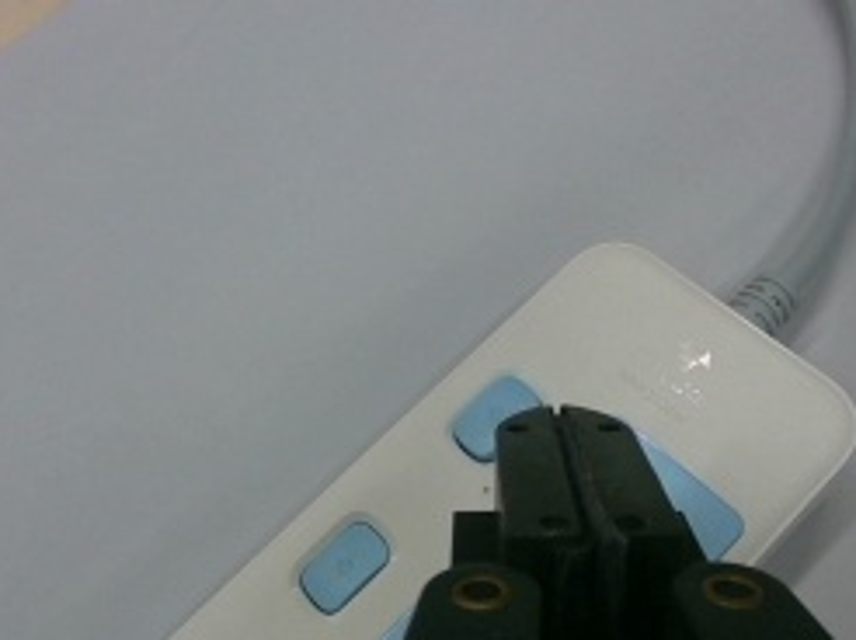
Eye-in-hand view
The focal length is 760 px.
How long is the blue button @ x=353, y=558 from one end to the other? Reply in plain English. Maybe 18 mm.
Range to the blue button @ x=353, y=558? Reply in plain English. Roughly 149 mm.
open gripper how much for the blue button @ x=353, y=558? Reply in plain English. Best guess: 11 mm.
